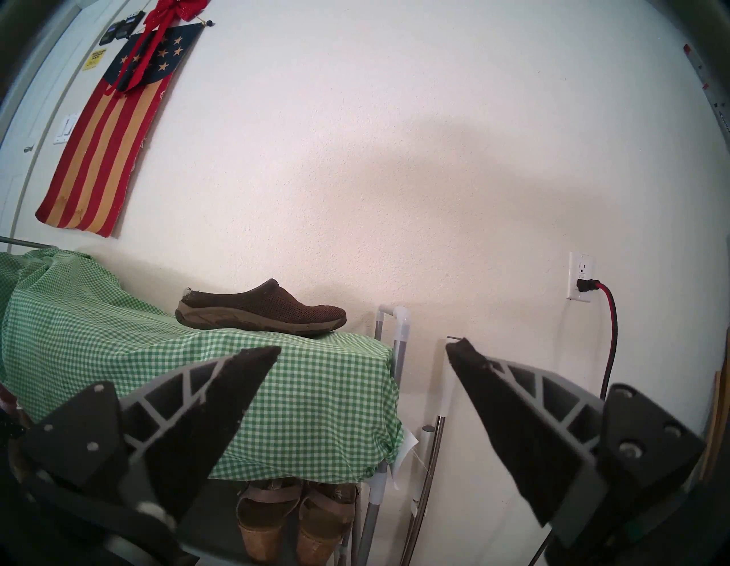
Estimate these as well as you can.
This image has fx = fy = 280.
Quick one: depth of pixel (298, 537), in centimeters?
~29 cm.
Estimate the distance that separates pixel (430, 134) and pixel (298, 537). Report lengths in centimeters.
~79 cm.
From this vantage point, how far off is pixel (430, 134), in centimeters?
~64 cm.
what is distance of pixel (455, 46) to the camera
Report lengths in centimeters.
~68 cm.
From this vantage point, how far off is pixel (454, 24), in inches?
~27 in.
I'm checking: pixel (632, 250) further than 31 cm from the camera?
Yes.
